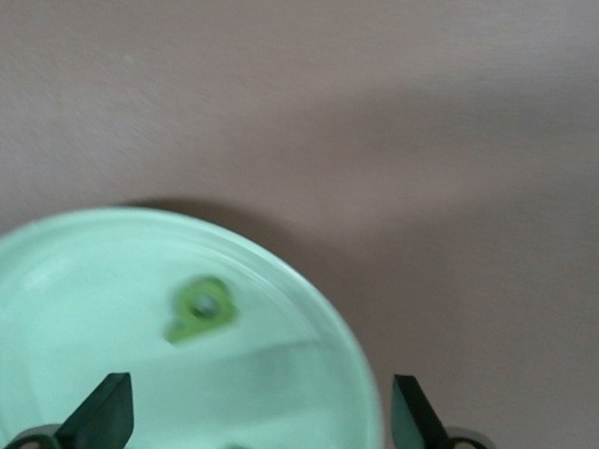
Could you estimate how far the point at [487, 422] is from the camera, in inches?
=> Looks like 8.7 in.
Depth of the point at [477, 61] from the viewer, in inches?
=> Approximately 7.3 in.
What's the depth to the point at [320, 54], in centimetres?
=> Approximately 18.4 cm.
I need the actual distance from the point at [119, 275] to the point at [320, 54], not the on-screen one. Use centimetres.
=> approx 12.9 cm
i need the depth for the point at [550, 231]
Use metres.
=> I'd estimate 0.200 m.
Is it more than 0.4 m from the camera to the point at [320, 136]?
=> No.
